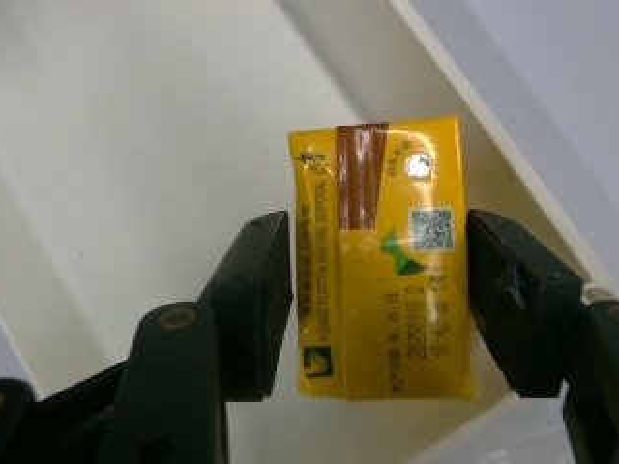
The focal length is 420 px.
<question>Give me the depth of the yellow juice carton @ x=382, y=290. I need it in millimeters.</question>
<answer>94 millimeters</answer>
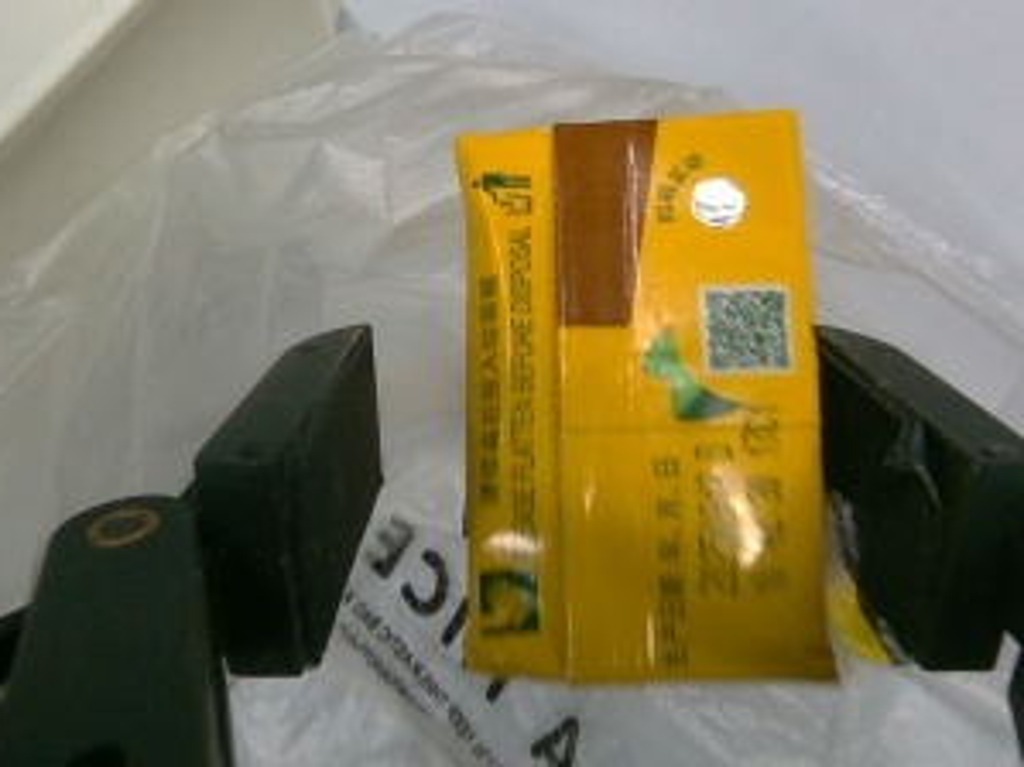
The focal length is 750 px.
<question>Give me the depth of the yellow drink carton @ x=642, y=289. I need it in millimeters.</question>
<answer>81 millimeters</answer>
